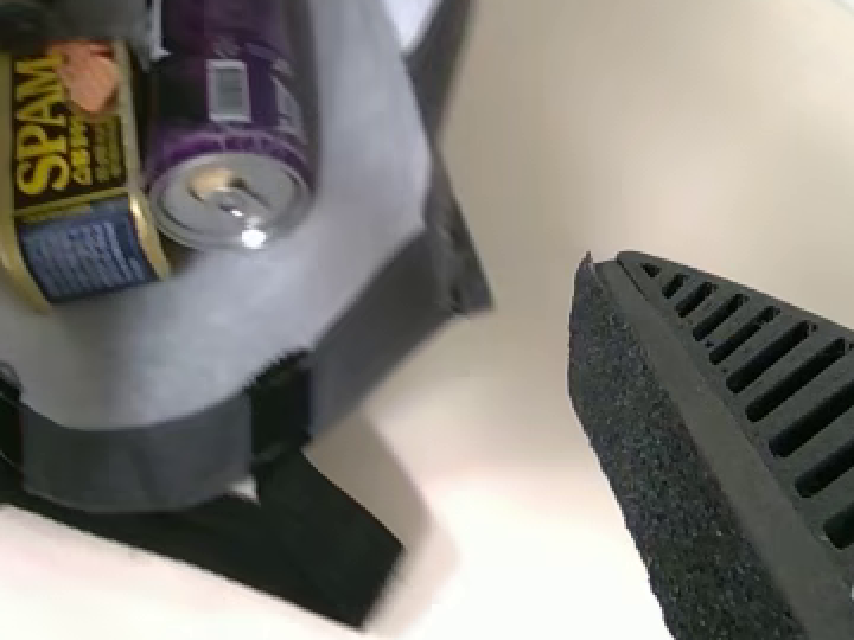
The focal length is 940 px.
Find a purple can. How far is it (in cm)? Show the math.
Position in the image: (226, 160)
Endpoints: (157, 60), (292, 60)
Apparent size = 292 - 157 = 135 px
True size ~ 4.7 cm
Distance = focal length * true size / apparent size = 940 * 4.7 / 135 = 32.7 cm
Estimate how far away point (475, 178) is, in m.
0.35
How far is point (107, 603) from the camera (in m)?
0.29
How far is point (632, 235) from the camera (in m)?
0.33
